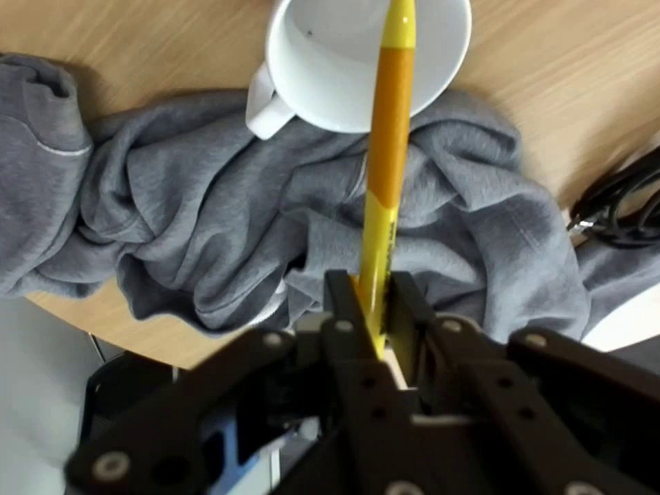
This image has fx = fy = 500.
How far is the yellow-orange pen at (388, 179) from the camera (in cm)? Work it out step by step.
Physical size ≈ 1.0 cm
Edge pixels: (366, 178), (402, 181)
Apparent size = √((402 − 366)² + (181 − 178)²) = 36 px
Distance = focal length × physical size ÷ apparent size = 500 × 1.0 ÷ 36 = 13.9 cm
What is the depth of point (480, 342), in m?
0.122
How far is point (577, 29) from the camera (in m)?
0.326
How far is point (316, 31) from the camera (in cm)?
30.1
